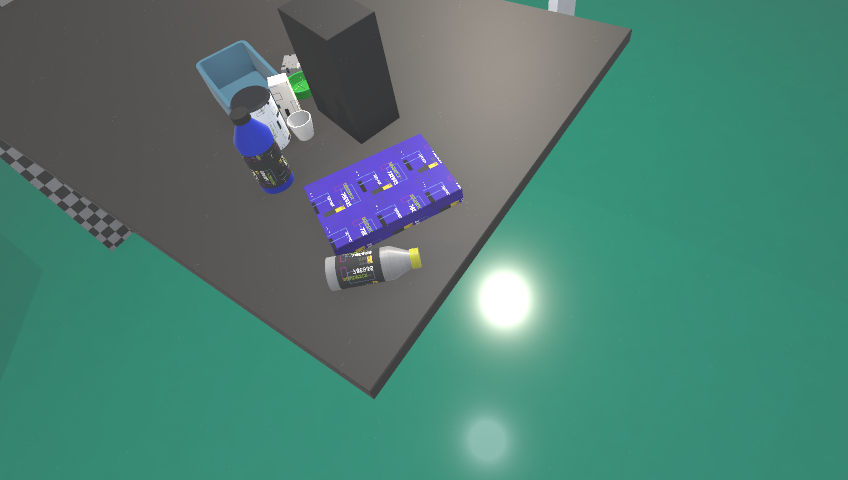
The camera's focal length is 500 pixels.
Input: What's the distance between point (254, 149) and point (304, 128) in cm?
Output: 15.1 centimeters.
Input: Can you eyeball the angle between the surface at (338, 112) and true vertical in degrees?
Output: 0 degrees.
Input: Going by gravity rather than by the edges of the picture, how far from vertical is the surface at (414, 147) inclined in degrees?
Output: 90 degrees.
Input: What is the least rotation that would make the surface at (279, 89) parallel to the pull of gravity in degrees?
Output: 1 degree.
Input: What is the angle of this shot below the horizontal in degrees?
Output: 54 degrees.
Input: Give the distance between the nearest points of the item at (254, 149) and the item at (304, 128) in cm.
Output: 6.6 centimeters.
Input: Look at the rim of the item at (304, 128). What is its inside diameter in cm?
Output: 4.3 centimeters.
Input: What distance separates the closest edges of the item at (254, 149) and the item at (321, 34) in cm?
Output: 13.0 centimeters.
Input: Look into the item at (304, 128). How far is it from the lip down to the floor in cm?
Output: 3.4 centimeters.
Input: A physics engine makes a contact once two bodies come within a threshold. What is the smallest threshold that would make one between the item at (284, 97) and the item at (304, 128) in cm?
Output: 1.4 centimeters.
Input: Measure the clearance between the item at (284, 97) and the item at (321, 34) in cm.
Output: 3.1 centimeters.
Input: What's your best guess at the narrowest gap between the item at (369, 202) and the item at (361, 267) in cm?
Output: 1.1 centimeters.
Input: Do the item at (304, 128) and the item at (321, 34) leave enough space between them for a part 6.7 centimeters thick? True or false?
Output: False.
